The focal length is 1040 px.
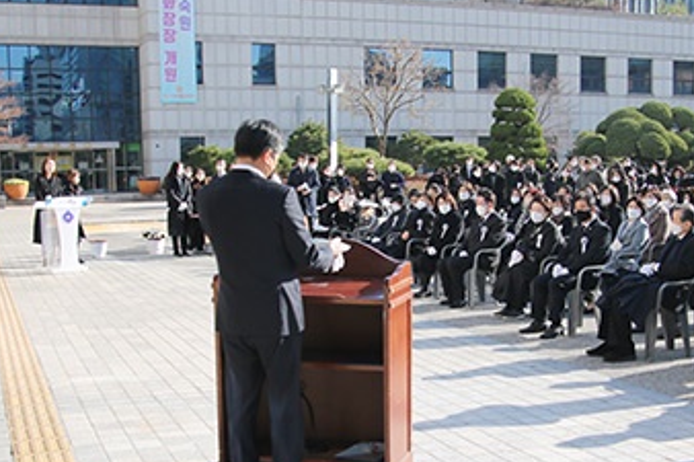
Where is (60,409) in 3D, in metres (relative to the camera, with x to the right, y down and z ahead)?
(-2.28, 1.42, 8.34)

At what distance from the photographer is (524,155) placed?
4095 cm

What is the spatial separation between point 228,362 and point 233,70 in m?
42.1

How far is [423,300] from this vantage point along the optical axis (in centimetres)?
1433

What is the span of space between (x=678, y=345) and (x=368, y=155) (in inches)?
1115

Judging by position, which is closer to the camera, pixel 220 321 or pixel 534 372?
pixel 220 321

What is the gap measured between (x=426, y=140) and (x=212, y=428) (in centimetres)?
3612

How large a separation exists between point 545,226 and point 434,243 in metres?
2.43

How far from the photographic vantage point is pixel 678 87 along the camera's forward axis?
57.7 m

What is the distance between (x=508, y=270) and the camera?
41.4 ft

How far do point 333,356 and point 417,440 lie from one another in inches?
50.8

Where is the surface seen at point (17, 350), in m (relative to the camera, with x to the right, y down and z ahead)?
(-3.43, 1.24, 10.96)

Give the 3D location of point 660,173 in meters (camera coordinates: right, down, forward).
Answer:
(7.95, -1.46, 26.16)

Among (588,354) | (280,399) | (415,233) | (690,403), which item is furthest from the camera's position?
(415,233)

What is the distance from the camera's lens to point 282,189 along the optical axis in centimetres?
561

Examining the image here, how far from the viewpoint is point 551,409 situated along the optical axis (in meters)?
8.04

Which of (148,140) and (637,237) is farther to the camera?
(148,140)

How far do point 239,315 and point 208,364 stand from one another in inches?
177

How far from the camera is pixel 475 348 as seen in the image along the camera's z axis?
10.7m

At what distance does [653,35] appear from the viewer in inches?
2224

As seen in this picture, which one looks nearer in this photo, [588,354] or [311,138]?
[588,354]

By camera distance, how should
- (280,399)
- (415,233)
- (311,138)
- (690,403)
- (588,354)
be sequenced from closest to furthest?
(280,399), (690,403), (588,354), (415,233), (311,138)

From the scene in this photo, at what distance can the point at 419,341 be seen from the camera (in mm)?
11068
